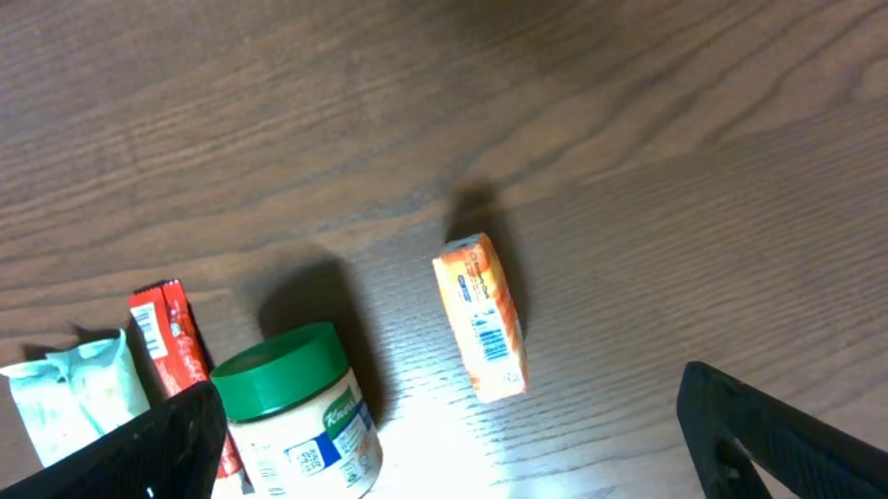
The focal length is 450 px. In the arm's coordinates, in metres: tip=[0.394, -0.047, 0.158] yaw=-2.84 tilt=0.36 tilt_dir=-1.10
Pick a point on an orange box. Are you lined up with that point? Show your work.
Orange box: pixel (476, 297)
Spot straight below the gripper: (455, 305)
Gap right in the image ≈ 0.009 m
Gap up in the image ≈ 0.005 m
Image right, in the arm's axes = (cos(yaw), sin(yaw)) = (cos(-2.84), sin(-2.84)) = (-0.955, -0.297)
Image up, in the arm's axes = (-sin(yaw), cos(yaw)) = (0.297, -0.955)
Move = gap right × image right + gap up × image up = 0.009 × (-0.955, -0.297) + 0.005 × (0.297, -0.955) = (-0.007, -0.007) m
New position = tip + move = (0.394, -0.047) + (-0.007, -0.007) = (0.387, -0.054) m
Length of the move = √((-0.007)² + (-0.007)²) = 0.010 m
Lined up (within 0.02 m)? 0.010 < 0.02, so yes
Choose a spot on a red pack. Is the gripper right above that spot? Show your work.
Red pack: pixel (158, 304)
Spot straight below the gripper: (455, 305)
Gap right in the image ≈ -0.180 m
Gap up in the image ≈ -0.013 m
Image right, in the arm's axes = (cos(yaw), sin(yaw)) = (cos(-2.84), sin(-2.84)) = (-0.955, -0.297)
Image up, in the arm's axes = (-sin(yaw), cos(yaw)) = (0.297, -0.955)
Move = gap right × image right + gap up × image up = -0.180 × (-0.955, -0.297) + (-0.013) × (0.297, -0.955) = (0.168, 0.066) m
New position = tip + move = (0.394, -0.047) + (0.168, 0.066) = (0.562, 0.019) m
Length of the move = √(0.168² + 0.066²) = 0.180 m
Lined up (within 0.02 m)? 0.180 ≥ 0.02, so no
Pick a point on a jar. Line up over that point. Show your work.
Jar: pixel (300, 423)
Spot straight below the gripper: (455, 305)
Gap right in the image ≈ -0.072 m
Gap up in the image ≈ -0.056 m
Image right, in the arm's axes = (cos(yaw), sin(yaw)) = (cos(-2.84), sin(-2.84)) = (-0.955, -0.297)
Image up, in the arm's axes = (-sin(yaw), cos(yaw)) = (0.297, -0.955)
Move = gap right × image right + gap up × image up = -0.072 × (-0.955, -0.297) + (-0.056) × (0.297, -0.955) = (0.052, 0.075) m
New position = tip + move = (0.394, -0.047) + (0.052, 0.075) = (0.446, 0.028) m
Length of the move = √(0.052² + 0.075²) = 0.091 m
Already lined up (within 0.02 m)? 0.091 ≥ 0.02, so no
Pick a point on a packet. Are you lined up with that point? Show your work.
Packet: pixel (78, 394)
Spot straight below the gripper: (455, 305)
Gap right in the image ≈ -0.220 m
Gap up in the image ≈ -0.065 m
Image right, in the arm's axes = (cos(yaw), sin(yaw)) = (cos(-2.84), sin(-2.84)) = (-0.955, -0.297)
Image up, in the arm's axes = (-sin(yaw), cos(yaw)) = (0.297, -0.955)
Move = gap right × image right + gap up × image up = -0.220 × (-0.955, -0.297) + (-0.065) × (0.297, -0.955) = (0.191, 0.127) m
New position = tip + move = (0.394, -0.047) + (0.191, 0.127) = (0.585, 0.080) m
Length of the move = √(0.191² + 0.127²) = 0.229 m
Lined up (within 0.02 m)? 0.229 ≥ 0.02, so no
